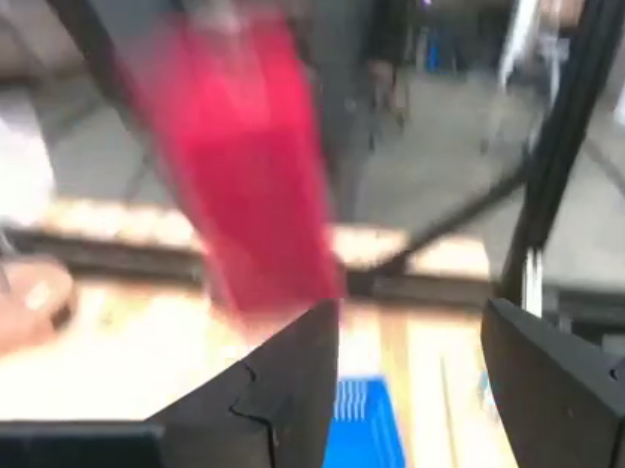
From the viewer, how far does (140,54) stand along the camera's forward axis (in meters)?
0.12

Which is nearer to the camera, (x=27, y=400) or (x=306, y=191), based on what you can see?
(x=306, y=191)

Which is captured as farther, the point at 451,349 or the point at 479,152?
the point at 479,152

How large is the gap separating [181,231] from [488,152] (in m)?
3.14

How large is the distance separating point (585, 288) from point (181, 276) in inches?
23.33

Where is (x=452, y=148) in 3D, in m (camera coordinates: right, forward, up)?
(1.048, 3.513, 0.639)

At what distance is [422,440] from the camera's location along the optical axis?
19.41 inches

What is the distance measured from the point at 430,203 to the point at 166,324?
232.1 cm

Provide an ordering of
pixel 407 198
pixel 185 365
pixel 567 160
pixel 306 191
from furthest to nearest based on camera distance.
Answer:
pixel 407 198 → pixel 185 365 → pixel 567 160 → pixel 306 191

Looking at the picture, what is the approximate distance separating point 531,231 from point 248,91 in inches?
22.57

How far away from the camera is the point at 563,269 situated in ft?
7.26

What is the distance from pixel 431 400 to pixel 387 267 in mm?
195

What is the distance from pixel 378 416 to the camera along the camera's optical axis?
1.603ft

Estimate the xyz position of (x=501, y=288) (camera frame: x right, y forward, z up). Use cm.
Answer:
(27.1, 66.5, -7.8)

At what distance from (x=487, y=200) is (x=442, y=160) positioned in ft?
9.39

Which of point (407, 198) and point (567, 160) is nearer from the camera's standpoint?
point (567, 160)

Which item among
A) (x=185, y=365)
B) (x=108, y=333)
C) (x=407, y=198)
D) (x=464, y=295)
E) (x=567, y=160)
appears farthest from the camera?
(x=407, y=198)

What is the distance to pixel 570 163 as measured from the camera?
53.1 centimetres

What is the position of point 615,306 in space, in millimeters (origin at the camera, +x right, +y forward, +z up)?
(441, 654, -106)

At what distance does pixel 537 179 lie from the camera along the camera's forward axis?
0.55 metres

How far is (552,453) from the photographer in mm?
70

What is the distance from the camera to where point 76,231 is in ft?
2.57

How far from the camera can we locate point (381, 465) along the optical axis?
1.506 feet
